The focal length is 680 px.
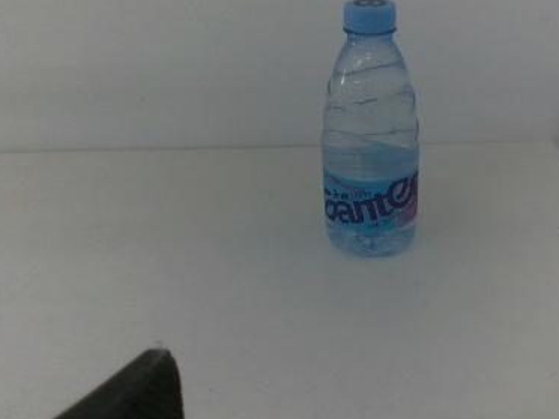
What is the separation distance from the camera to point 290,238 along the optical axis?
1.606 feet

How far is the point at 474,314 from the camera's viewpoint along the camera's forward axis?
39.8cm

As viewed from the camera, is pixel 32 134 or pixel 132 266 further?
pixel 32 134

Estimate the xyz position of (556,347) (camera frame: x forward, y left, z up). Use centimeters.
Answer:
(36.6, -15.4, -7.7)

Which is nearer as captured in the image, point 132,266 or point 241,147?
point 132,266

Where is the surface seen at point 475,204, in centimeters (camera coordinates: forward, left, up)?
(51.6, -15.2, 0.4)

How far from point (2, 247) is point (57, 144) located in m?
0.183

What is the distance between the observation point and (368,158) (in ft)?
1.380

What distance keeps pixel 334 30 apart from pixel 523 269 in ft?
0.877

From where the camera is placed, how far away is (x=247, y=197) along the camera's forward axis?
0.549 m

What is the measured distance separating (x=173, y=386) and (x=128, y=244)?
0.388 metres

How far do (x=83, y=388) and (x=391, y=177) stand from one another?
21.4cm

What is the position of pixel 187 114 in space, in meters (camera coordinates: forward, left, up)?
(0.634, 0.083, 0.086)

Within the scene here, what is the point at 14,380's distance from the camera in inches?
14.82

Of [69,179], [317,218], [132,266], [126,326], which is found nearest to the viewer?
[126,326]

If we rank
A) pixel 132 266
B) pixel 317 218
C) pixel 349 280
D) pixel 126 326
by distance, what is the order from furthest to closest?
1. pixel 317 218
2. pixel 132 266
3. pixel 349 280
4. pixel 126 326

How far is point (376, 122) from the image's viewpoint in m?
0.411

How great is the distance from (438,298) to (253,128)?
0.930ft

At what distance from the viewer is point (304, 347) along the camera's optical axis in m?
0.384

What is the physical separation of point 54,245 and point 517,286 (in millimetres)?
318

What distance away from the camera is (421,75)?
1.951 feet

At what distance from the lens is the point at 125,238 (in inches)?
19.75

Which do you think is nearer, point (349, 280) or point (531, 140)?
point (349, 280)
